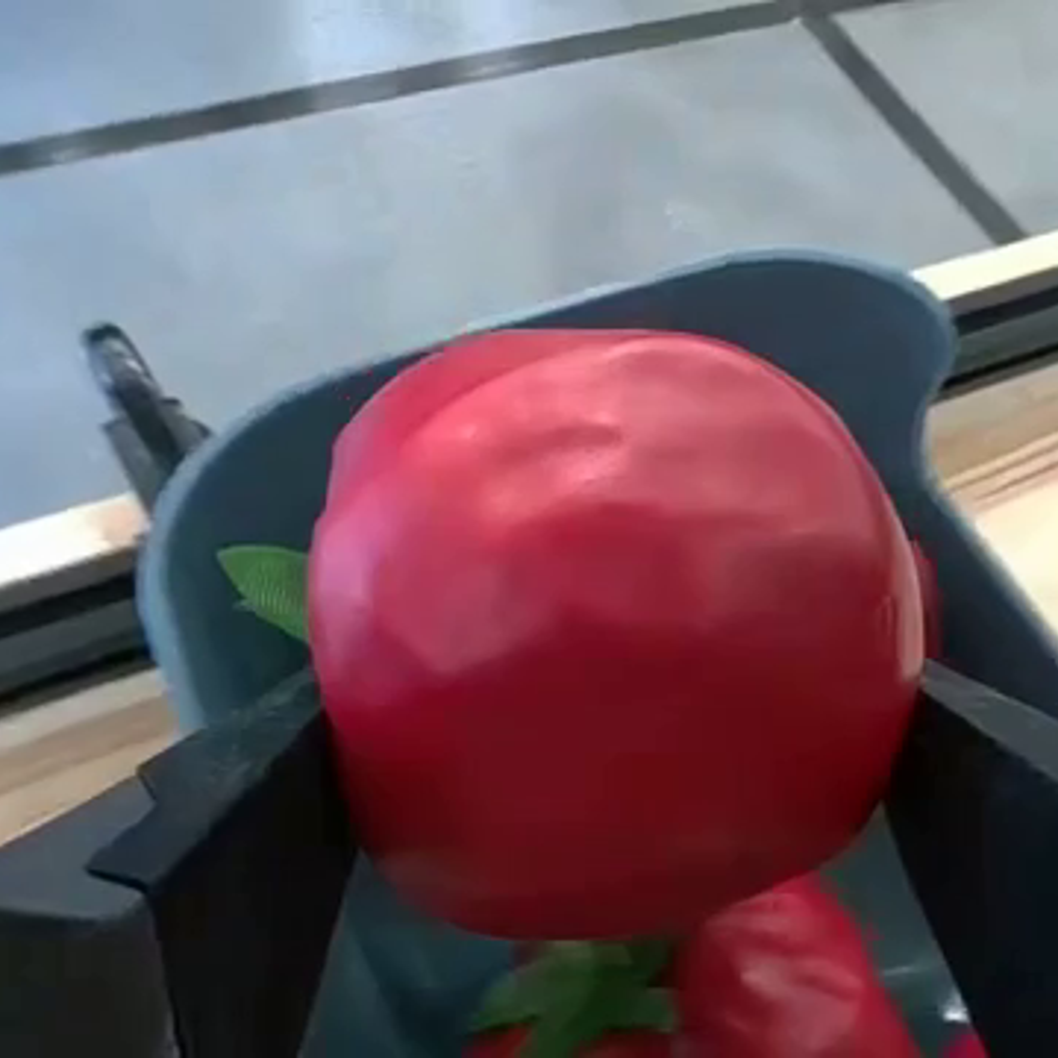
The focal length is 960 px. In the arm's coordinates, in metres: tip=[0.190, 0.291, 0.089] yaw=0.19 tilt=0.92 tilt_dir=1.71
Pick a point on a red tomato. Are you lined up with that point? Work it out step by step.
Red tomato: at (609, 624)
Where the gripper would land, going straight down: (631, 702)
Error right in the picture: about -0.007 m
Error up in the picture: about -0.007 m, ignoring height (the point only appears above the landing spot because of the viewpoint)
Picture right, in the arm's axes = (cos(yaw), sin(yaw)) = (cos(0.19), sin(0.19)) = (0.982, 0.189)
Picture up, in the arm's axes = (-sin(yaw), cos(yaw)) = (-0.189, 0.982)
Move = error right * picture right + error up * picture up = -0.007 * (0.982, 0.189) + (-0.007) * (-0.189, 0.982) = (-0.006, -0.008) m
Target = tip + move = (0.190, 0.291) + (-0.006, -0.008) = (0.184, 0.283) m
Distance to move = sqrt((-0.006)^2 + (-0.008)^2) = 0.010 m
Lined up (within 0.02 m)? 0.010 < 0.02, so yes
